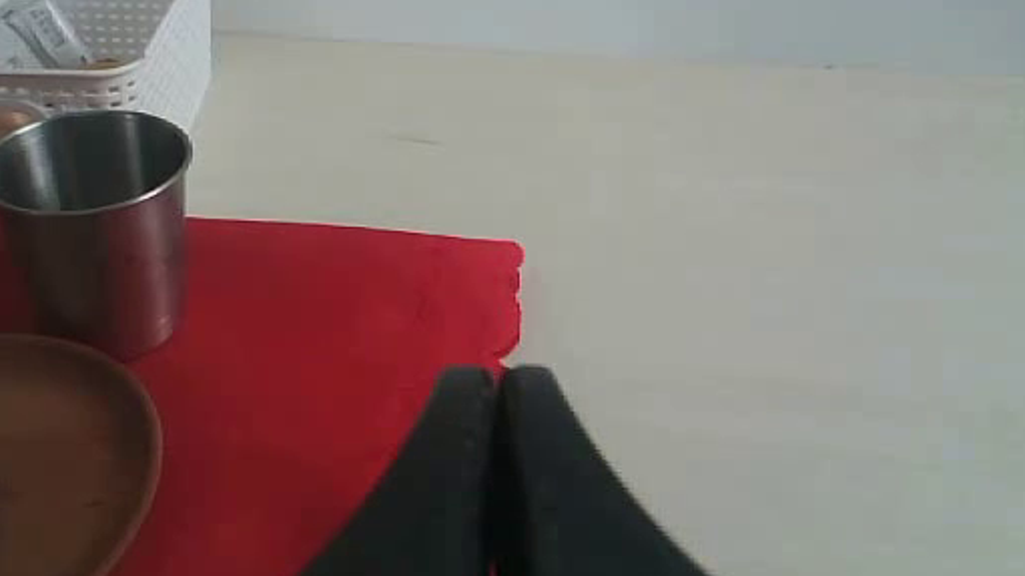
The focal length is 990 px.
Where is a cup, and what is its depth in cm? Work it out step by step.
Pixel: (85, 187)
Endpoints: (76, 340), (86, 113)
Size in the image = sqrt((86 - 76)^2 + (340 - 113)^2) = 227 px
Actual size ≈ 9.3 cm
Distance = focal length * actual size / size in the image = 990 * 9.3 / 227 = 40.6 cm
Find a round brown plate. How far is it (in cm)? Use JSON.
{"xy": [5, 452], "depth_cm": 34.7}
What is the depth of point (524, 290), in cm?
46.4
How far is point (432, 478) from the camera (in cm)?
8.9
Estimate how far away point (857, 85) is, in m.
0.677
